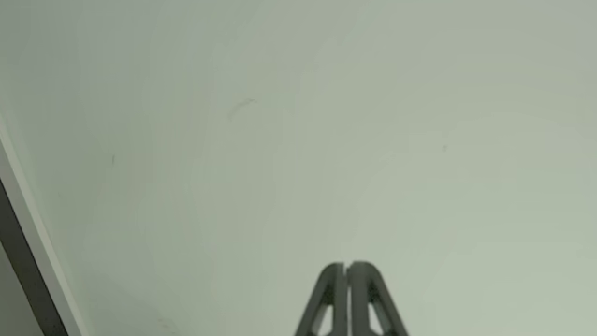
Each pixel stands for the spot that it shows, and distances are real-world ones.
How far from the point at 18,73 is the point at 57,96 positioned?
48 millimetres

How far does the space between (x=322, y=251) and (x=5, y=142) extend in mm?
424

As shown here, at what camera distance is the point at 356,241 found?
0.62 meters

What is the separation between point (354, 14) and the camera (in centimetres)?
51.0

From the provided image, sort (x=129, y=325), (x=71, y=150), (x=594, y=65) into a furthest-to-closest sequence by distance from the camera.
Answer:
(x=129, y=325)
(x=71, y=150)
(x=594, y=65)

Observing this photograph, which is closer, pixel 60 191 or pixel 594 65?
pixel 594 65

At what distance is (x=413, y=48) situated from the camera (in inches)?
20.26

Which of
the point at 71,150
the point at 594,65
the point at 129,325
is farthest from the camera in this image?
the point at 129,325

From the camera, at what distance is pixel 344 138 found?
562 mm

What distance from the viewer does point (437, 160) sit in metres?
0.56

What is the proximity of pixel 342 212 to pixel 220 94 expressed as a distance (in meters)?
0.21

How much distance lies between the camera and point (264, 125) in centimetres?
56.8

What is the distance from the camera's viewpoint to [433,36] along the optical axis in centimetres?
50.8

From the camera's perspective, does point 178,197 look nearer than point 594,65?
No

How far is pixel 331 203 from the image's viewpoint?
59.8cm

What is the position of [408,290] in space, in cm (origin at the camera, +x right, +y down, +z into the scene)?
(15.9, 17.7, 63.7)

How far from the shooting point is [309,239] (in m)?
0.62

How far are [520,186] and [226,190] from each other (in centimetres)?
37.5

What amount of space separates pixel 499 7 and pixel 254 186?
346 mm

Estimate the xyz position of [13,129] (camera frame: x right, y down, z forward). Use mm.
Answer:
(-353, -46, 605)

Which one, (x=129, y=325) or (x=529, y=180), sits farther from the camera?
(x=129, y=325)

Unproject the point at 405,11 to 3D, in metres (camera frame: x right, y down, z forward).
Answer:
(0.113, -0.163, 0.502)

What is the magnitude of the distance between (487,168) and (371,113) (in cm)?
16.1
